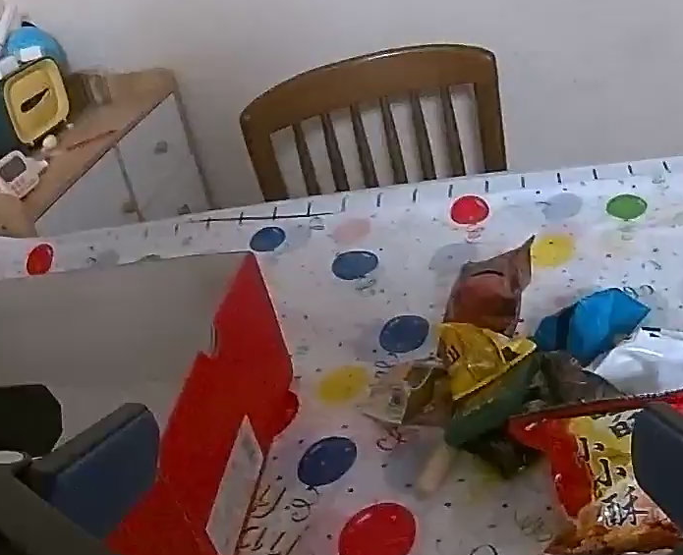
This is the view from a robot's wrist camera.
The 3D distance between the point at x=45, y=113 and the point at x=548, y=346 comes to 1.05 meters.
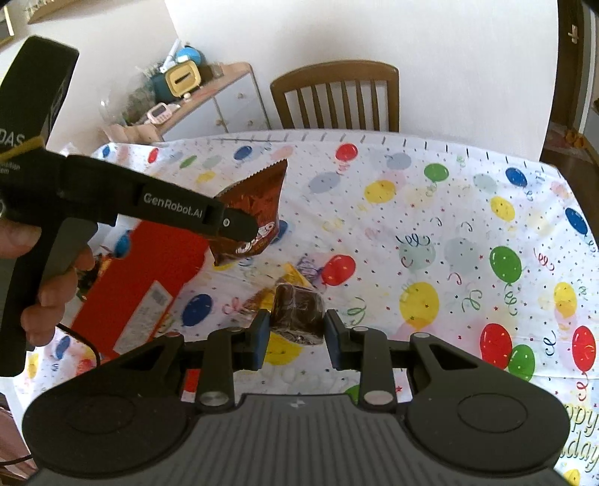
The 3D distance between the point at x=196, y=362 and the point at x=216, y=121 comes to 1.00 meters.
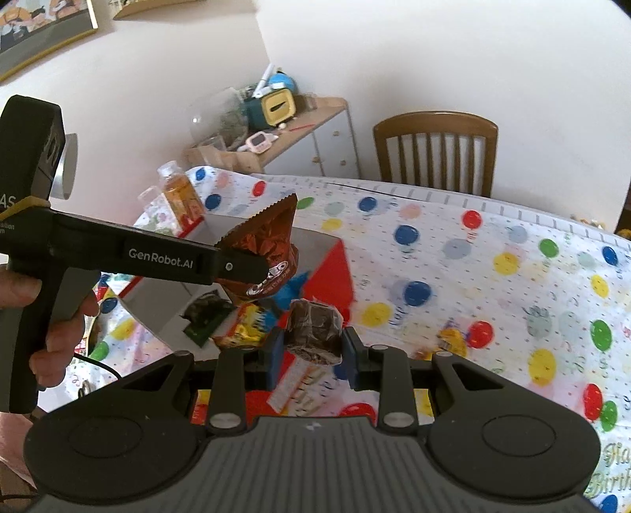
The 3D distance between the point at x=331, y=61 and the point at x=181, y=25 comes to 0.62 meters.
